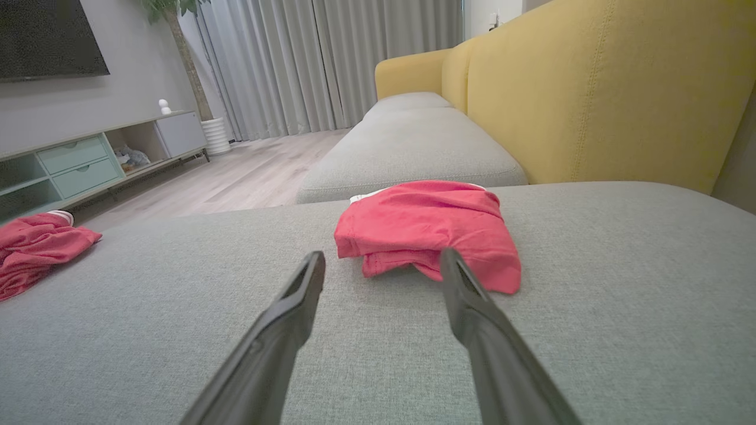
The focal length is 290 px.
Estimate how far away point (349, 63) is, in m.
3.355
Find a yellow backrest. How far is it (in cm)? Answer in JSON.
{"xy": [610, 80], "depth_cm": 47.3}
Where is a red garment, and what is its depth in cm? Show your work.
Pixel: (426, 216)
Endpoints: (339, 221), (512, 241)
Apparent size = √((512 − 339)² + (241 − 221)²) = 174 px
True size ≈ 15.3 cm
Depth = focal length × true size ÷ apparent size = 290 × 15.3 ÷ 174 = 25.5 cm
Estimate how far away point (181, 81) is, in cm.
300.9
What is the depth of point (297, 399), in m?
0.188
